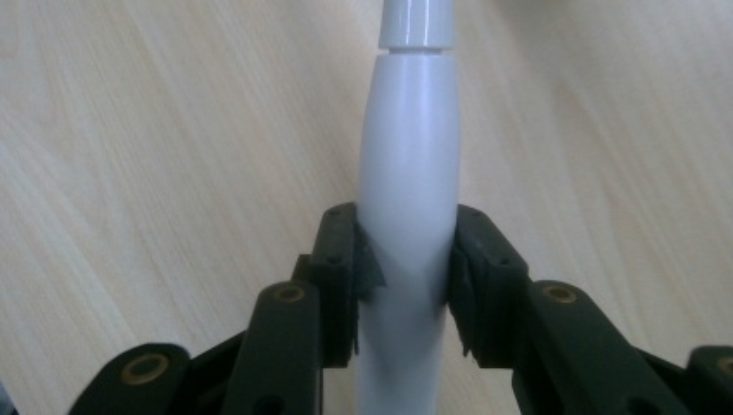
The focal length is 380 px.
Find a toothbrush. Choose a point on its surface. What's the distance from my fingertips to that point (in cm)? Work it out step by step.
Where the fingertips would meet: pixel (395, 229), depth ≈ 11.2 cm
Toothbrush: pixel (410, 134), depth ≈ 8.0 cm
Forward = object depth - fingertip depth = 8.0 - 11.2 = -3.2 cm
Right of the fingertips ≈ 0.1 cm
Down from the fingertips ≈ -2.2 cm
Distance = √(forward² + right² + down²) = √((-3.2)² + 0.1² + (-2.2)²) = 3.9 cm
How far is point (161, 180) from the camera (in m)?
0.152
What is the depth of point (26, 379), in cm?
15.1
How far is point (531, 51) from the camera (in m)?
0.159
